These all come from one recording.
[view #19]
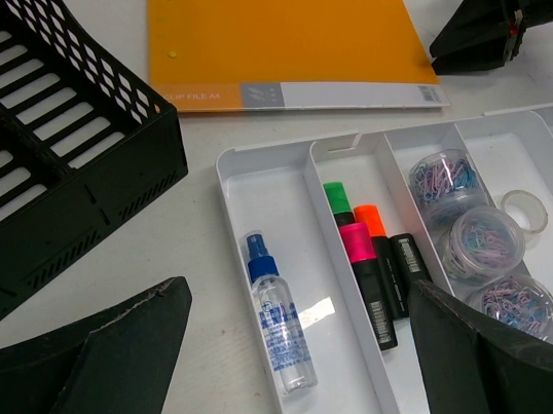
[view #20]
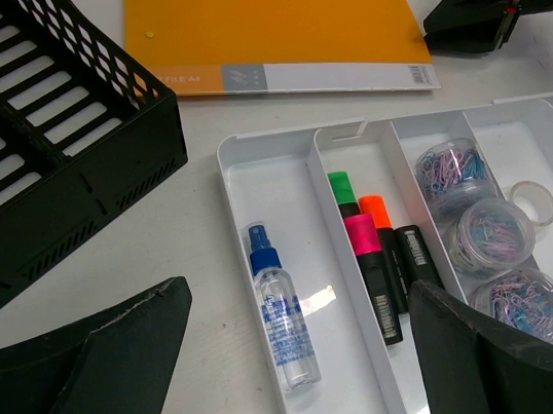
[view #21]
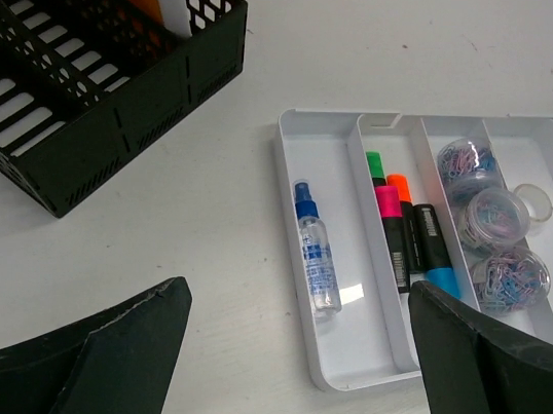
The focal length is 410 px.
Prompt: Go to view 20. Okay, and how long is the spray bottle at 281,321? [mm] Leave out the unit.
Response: 127

